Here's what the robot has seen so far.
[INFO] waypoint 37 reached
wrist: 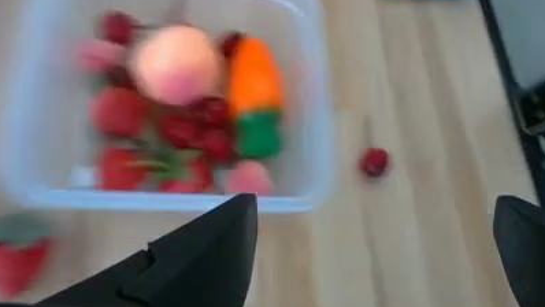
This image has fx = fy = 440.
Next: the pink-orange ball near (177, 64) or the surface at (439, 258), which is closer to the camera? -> That's the pink-orange ball near (177, 64).
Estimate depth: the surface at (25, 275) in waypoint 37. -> Somewhere near 25.6 cm.
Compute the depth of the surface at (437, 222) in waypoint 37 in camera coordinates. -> Depth: 34.6 cm.
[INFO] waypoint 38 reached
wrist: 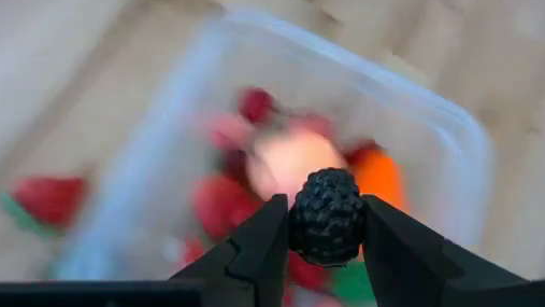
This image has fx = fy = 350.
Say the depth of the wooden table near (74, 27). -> About 24.8 cm from the camera.
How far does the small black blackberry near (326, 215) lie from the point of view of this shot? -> Depth: 9.7 cm.
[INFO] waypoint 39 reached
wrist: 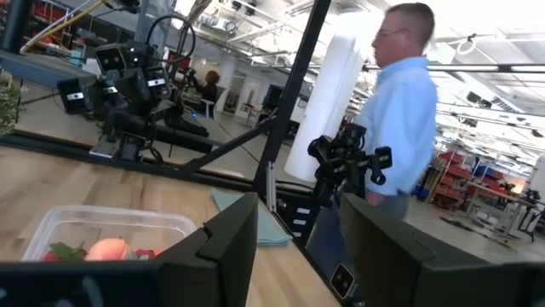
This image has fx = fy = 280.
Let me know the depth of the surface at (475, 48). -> 363.9 cm, roughly.
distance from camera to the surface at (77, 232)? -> I'd say 32.6 cm.
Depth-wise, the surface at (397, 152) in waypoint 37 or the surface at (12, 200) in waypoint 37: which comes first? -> Closer: the surface at (12, 200) in waypoint 37
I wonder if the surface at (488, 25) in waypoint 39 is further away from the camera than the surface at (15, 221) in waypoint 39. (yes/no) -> Yes
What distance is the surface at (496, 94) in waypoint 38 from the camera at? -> About 28.2 cm from the camera.
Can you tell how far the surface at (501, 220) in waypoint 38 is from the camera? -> 25.3 cm, roughly.
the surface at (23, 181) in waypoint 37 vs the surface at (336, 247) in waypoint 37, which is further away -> The surface at (336, 247) in waypoint 37 sits farther back.
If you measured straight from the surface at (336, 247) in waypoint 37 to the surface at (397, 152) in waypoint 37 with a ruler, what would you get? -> Roughly 10.0 cm in a straight line.
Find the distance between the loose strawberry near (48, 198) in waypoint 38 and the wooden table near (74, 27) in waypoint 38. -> Around 12.3 cm, point to point.
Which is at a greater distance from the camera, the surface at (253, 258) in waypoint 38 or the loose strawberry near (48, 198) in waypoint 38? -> Farther: the loose strawberry near (48, 198) in waypoint 38
